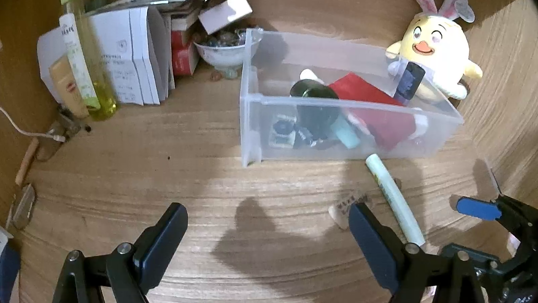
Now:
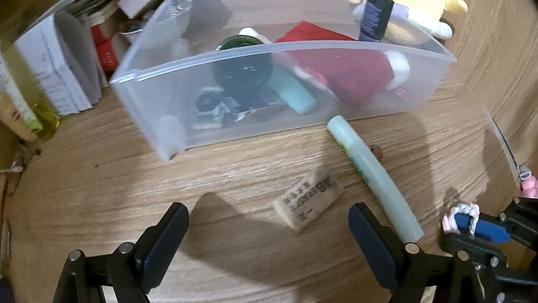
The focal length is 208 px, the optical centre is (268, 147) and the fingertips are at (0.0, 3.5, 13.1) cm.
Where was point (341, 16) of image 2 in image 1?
[378, 69]
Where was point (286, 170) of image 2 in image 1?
[337, 187]
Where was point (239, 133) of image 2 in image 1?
[304, 155]
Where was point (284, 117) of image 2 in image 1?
[336, 149]
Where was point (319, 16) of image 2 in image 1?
[362, 67]
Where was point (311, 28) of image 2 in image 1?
[358, 81]
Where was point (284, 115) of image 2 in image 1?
[336, 147]
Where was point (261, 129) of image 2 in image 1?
[319, 155]
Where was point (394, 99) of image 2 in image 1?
[413, 146]
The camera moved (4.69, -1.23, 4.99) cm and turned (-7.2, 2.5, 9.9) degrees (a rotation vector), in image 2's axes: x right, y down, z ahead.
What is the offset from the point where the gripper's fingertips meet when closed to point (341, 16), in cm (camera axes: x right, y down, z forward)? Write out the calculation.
In image 1: (378, 69)
Lens distortion: too large to triangulate
Depth ≈ 22.7 cm
Right of the camera ≈ 9.9 cm
Down from the camera ≈ -17.6 cm
Offset = (right, down, depth) - fingertips = (9.9, -17.6, 22.7) - (0.0, 3.5, 13.1) = (9.9, -21.1, 9.6) cm
Would closing now pinch that exact spot? no
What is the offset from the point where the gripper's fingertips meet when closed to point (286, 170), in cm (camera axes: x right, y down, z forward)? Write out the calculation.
In image 1: (337, 187)
Lens distortion: too large to triangulate
Depth ≈ 14.0 cm
Right of the camera = (x - centre x) · depth / focal length = (286 - 268) · 14.0 / 208 = 1.2 cm
Down from the camera = (y - centre y) · depth / focal length = (170 - 147) · 14.0 / 208 = 1.5 cm
Offset = (right, down, depth) - fingertips = (1.2, 1.5, 14.0) - (0.0, 3.5, 13.1) = (1.2, -2.0, 0.9) cm
Would closing now pinch that exact spot? maybe
